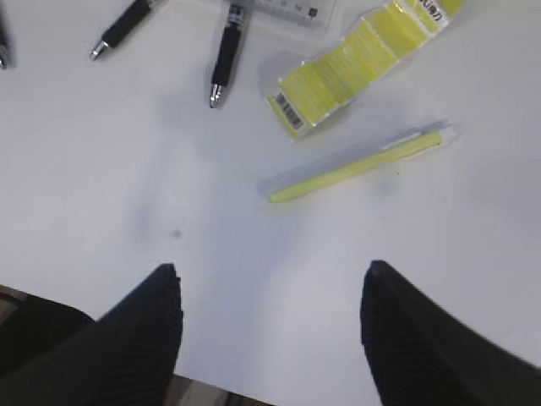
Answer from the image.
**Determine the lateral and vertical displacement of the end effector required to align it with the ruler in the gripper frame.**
Right by 3.1 centimeters, then up by 6.4 centimeters.

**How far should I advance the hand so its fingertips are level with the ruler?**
19.0 centimeters.

